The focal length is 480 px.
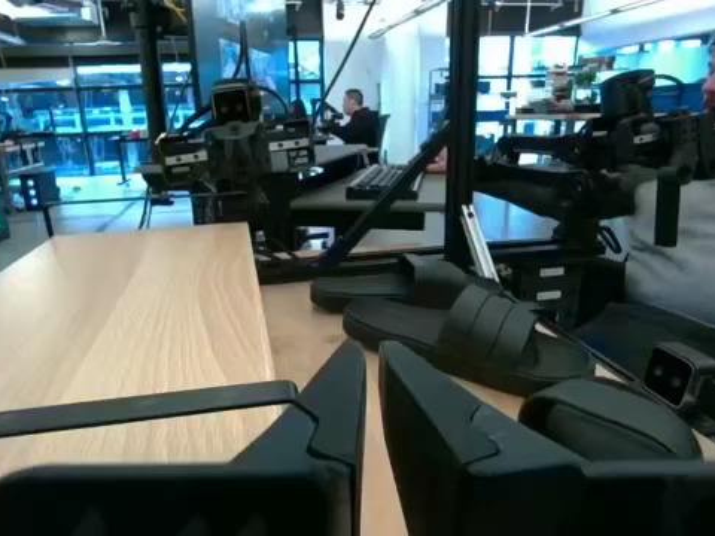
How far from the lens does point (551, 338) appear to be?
0.532 meters

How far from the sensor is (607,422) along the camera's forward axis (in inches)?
12.23

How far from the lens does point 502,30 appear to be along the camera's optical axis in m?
4.885

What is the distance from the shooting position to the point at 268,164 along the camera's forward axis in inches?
22.67

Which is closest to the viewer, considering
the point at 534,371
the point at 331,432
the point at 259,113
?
the point at 331,432

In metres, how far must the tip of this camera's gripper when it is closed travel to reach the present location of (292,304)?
0.590

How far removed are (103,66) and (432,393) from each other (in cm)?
563.1

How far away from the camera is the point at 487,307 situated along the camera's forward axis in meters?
0.499

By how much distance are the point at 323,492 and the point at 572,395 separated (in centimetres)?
34.0

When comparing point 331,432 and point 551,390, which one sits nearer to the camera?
point 331,432

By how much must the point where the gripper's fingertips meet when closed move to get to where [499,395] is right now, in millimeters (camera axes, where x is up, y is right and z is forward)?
(-100, 132, 355)

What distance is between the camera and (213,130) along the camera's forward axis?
1.823 ft

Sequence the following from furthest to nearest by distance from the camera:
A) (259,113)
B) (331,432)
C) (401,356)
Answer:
(259,113) > (401,356) > (331,432)

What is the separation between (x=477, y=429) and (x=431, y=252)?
806 millimetres

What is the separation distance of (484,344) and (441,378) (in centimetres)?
40.8

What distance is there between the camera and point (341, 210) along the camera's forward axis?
106.1cm

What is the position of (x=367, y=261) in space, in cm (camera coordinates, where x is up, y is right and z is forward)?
(1.1, 1.5, 80.0)

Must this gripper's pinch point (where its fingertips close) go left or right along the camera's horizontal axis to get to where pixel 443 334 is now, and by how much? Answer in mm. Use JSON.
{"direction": "right", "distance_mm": 85}

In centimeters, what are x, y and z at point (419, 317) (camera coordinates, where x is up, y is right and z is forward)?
(-6.0, 7.3, 58.6)

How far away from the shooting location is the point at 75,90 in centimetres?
465.8

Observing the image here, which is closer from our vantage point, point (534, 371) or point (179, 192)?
point (534, 371)

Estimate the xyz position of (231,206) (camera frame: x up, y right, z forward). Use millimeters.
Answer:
(92, -187, 706)

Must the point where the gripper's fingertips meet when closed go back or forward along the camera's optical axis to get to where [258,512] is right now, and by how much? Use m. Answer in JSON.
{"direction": "back", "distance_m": 0.074}

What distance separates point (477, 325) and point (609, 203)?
494 mm

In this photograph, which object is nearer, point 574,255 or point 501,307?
point 501,307

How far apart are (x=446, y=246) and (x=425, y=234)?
229mm

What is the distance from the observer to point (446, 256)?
83.4 cm
